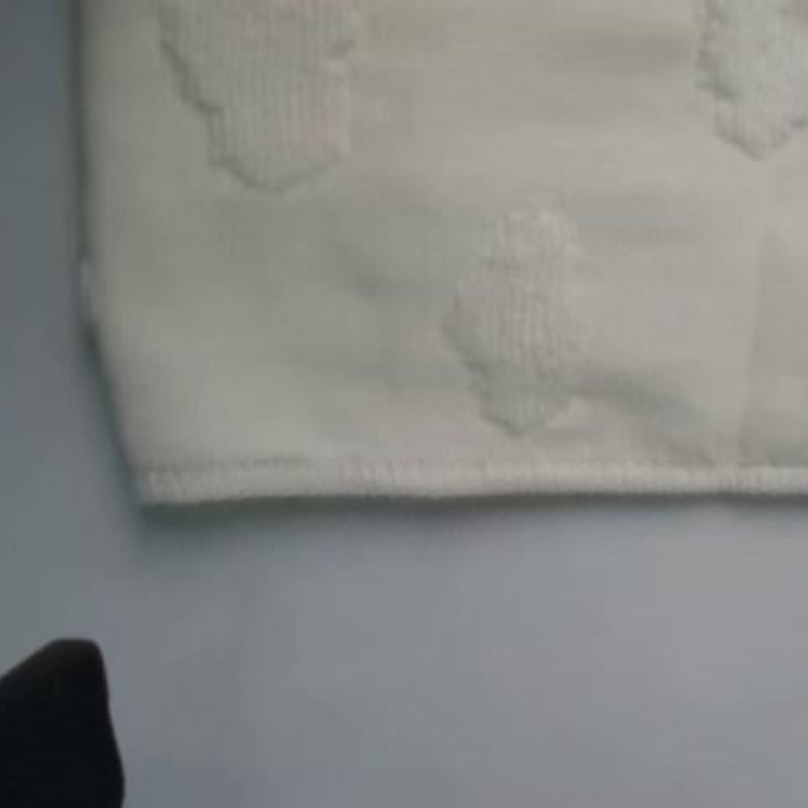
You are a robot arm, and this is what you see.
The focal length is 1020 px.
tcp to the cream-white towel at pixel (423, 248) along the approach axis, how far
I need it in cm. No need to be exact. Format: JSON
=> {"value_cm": 8}
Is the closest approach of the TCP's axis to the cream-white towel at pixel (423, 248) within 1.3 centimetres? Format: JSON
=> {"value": false}
